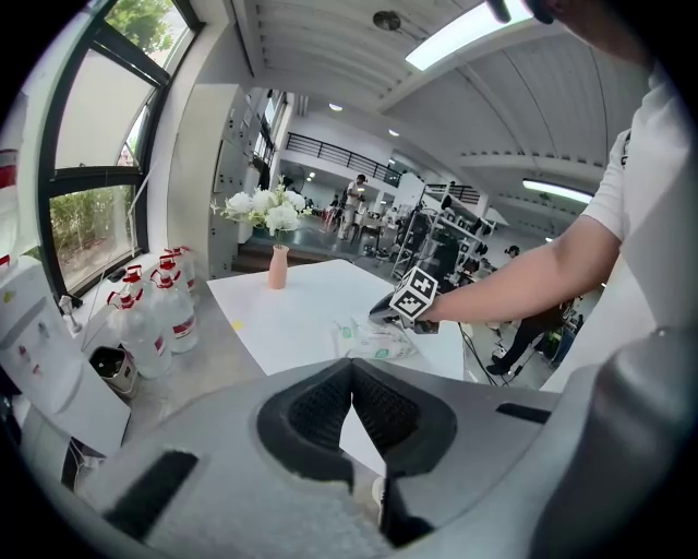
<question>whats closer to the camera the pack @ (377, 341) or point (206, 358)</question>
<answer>The pack @ (377, 341) sits closer.</answer>
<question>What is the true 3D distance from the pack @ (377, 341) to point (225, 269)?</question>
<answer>Roughly 1.945 meters in a straight line.</answer>
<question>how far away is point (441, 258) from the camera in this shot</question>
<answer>About 2.974 meters.</answer>
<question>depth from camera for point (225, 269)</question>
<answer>1.619 meters or so.</answer>
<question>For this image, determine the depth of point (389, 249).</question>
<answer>3.774 meters.</answer>
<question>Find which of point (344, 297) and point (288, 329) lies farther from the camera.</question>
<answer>point (344, 297)</answer>
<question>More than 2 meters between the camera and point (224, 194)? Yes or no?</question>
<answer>no</answer>
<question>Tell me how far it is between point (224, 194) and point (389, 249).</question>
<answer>Looks like 3.327 meters.</answer>
